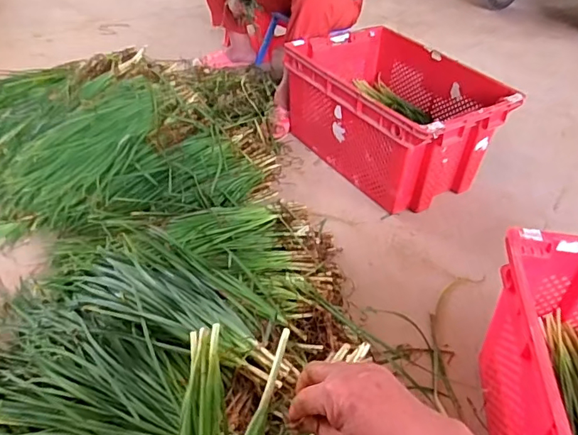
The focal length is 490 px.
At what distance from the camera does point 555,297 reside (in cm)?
93.2

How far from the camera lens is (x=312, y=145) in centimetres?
155.1

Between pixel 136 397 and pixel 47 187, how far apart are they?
68.0 cm

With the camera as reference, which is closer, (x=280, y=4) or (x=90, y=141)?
(x=90, y=141)

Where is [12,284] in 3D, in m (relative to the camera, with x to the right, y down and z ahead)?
(-0.609, 0.148, 1.132)

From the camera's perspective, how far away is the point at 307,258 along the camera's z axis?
1031mm

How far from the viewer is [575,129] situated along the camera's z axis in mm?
1726

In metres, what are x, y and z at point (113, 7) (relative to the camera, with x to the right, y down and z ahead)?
(-0.767, -0.922, 2.208)

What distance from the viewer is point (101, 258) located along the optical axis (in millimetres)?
1017

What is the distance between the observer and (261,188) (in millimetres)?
1400

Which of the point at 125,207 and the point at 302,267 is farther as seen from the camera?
the point at 125,207

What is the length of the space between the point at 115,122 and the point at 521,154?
1.27 metres

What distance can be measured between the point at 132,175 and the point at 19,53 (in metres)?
1.01

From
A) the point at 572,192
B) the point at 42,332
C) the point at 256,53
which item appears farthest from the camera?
the point at 256,53

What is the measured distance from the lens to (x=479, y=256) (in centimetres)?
126.0

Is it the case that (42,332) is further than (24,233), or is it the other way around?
(24,233)

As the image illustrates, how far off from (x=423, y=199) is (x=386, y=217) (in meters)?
0.12

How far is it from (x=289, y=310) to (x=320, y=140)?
71.6 cm

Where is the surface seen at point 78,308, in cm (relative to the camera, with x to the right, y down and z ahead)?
(-38.8, 16.9, 93.9)

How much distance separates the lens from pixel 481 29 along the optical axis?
2289 mm

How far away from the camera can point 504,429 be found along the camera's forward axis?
0.83 m

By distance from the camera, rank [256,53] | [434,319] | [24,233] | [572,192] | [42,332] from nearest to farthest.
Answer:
[42,332]
[434,319]
[24,233]
[572,192]
[256,53]

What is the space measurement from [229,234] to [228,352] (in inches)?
13.04
